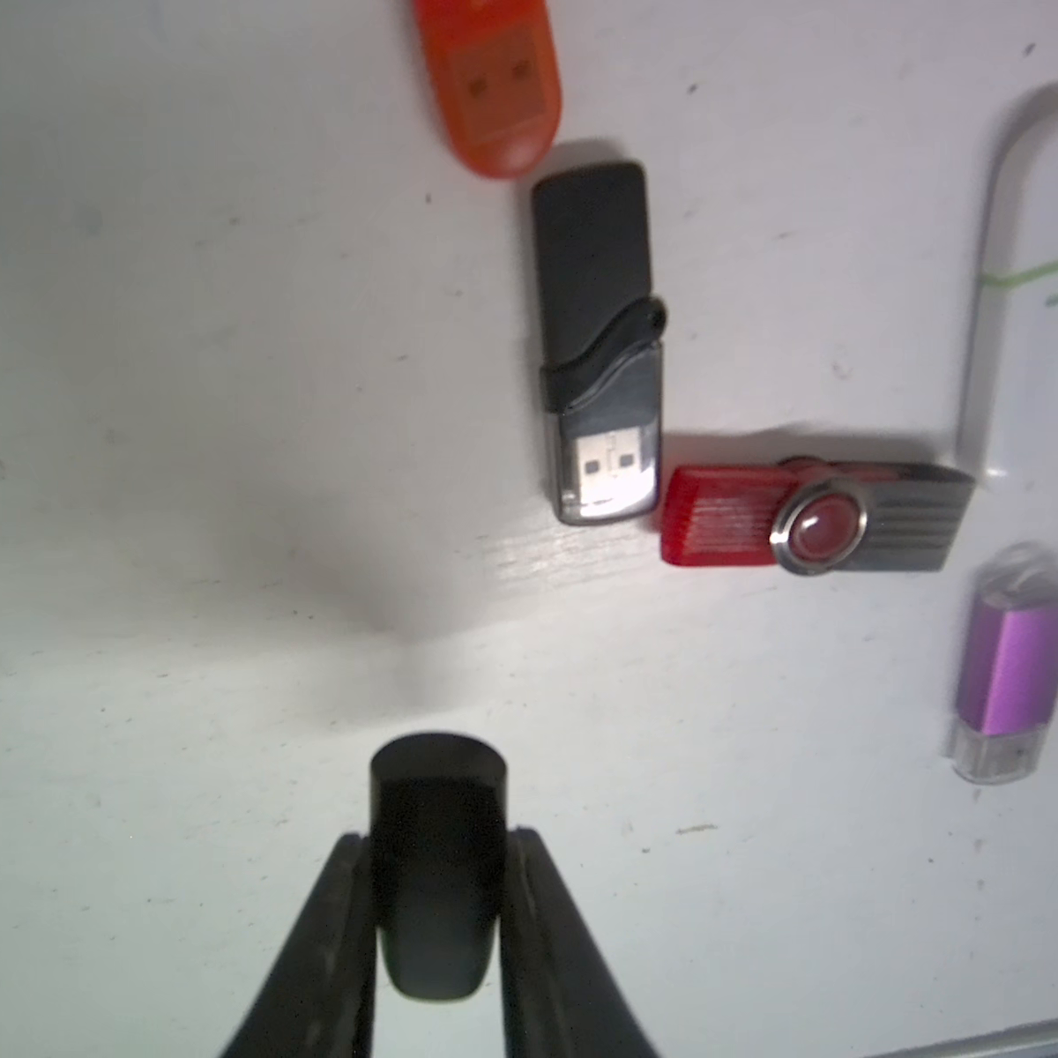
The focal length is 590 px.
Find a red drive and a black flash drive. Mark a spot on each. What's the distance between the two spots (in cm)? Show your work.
Red drive: pixel (808, 516), depth: about 10.4 cm
Black flash drive: pixel (603, 314), depth: about 9.4 cm
Offset across the image: about 4.9 cm
Depth offset = 10.4 - 9.4 = 1.0 cm
Total distance = sqrt(offset across the image^2 + depth offset^2) = sqrt(4.9^2 + 1.0^2) = 5.0 cm
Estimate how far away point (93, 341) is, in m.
0.099
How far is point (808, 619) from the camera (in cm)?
12.6
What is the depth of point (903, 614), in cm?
12.6
